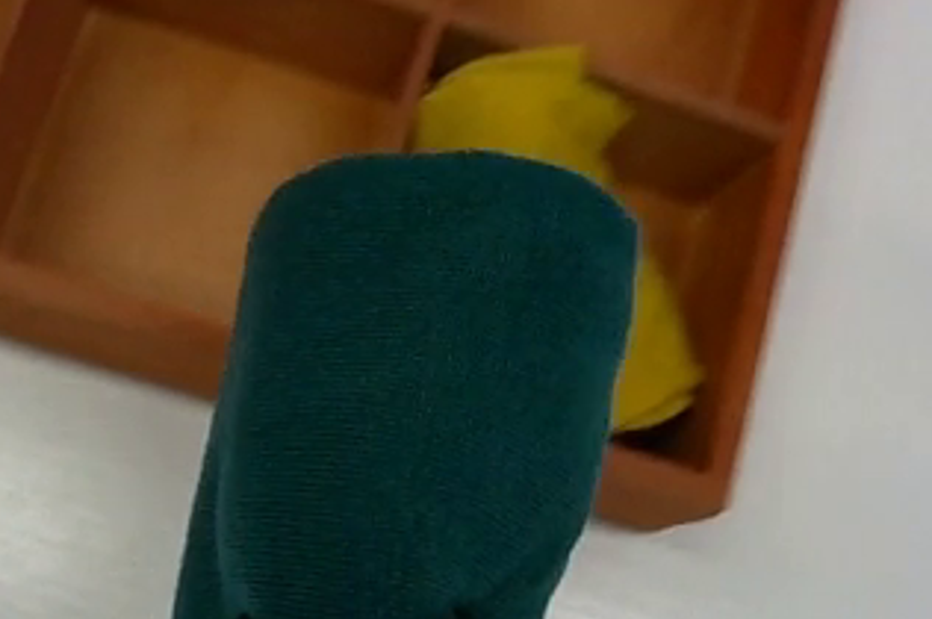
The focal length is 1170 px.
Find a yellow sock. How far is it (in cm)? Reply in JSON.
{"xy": [544, 107], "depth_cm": 24.6}
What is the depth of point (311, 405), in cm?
13.3
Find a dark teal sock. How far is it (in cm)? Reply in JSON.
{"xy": [405, 420], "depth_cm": 13.1}
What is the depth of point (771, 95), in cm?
27.8
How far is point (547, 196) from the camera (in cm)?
13.9
